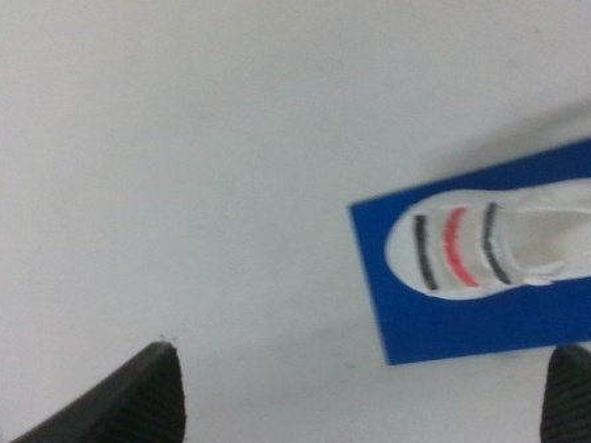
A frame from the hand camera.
Give the horizontal offset in the image from the fingertips to the shoe.
right 7 centimetres
How much more must the gripper move forward for its fingers to be level with the shoe?
20 centimetres
